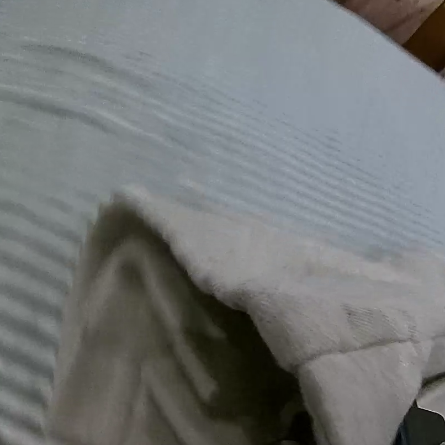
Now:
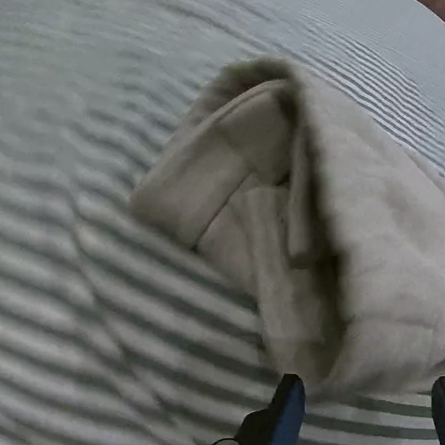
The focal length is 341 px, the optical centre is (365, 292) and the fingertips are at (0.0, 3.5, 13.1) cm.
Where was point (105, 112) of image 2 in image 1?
out of view
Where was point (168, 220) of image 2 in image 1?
[86, 436]
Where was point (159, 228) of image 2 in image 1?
out of view
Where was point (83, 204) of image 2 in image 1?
[5, 432]
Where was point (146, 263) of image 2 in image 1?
out of view
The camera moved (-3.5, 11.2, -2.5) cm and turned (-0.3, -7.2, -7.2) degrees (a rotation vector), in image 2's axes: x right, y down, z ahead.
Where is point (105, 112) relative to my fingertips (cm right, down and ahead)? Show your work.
Same point in image 1: out of view, so can't triangulate
Estimated depth ≈ 16.9 cm
Right of the camera ≈ -19.2 cm
Down from the camera ≈ -13.2 cm
From the fingertips = (right, down, depth) - fingertips = (-19.2, -13.2, 16.9) - (0.0, 3.5, 13.1) = (-19.2, -16.7, 3.8) cm
Between the fingers? no
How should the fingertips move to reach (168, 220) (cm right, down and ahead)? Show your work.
Same point in image 1: (86, 436)
Lens distortion: too large to triangulate
Estimated depth ≈ 17.0 cm
Right of the camera ≈ -11.3 cm
Down from the camera ≈ -4.2 cm
From the fingertips = (right, down, depth) - fingertips = (-11.3, -4.2, 17.0) - (0.0, 3.5, 13.1) = (-11.3, -7.7, 3.9) cm
Between the fingers? no
